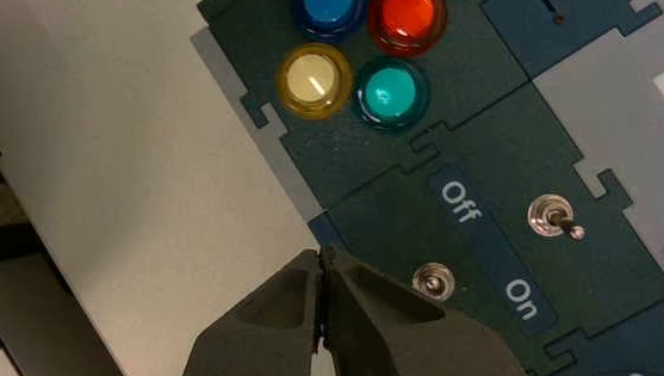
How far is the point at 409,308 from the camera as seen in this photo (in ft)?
0.321

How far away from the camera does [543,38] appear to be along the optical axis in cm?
21.2

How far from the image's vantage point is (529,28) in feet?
0.695

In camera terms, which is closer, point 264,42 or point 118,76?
point 264,42

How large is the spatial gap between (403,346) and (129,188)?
0.282 metres

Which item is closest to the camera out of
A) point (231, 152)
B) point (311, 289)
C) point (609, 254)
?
point (311, 289)

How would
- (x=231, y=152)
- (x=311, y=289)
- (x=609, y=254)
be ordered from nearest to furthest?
(x=311, y=289)
(x=609, y=254)
(x=231, y=152)

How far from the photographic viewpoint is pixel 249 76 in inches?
8.83

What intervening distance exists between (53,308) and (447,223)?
0.432 m

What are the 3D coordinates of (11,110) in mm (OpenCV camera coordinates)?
(-222, -54, 331)

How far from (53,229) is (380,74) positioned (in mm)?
254

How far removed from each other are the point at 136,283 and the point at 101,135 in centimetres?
10.1

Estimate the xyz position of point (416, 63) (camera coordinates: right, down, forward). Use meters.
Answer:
(0.035, -0.053, 0.217)

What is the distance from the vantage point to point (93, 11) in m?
0.321

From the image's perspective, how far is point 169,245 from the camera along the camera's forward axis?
322 millimetres

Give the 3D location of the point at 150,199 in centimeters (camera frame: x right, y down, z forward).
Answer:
(-11.8, 0.8, 32.2)

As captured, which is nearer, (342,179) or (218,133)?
(342,179)

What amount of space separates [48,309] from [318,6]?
1.406ft

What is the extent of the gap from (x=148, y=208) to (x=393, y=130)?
18.3 cm

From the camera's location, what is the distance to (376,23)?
0.700 feet

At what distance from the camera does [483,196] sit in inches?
8.49

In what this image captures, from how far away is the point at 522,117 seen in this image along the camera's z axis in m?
0.213

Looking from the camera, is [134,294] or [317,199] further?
[134,294]
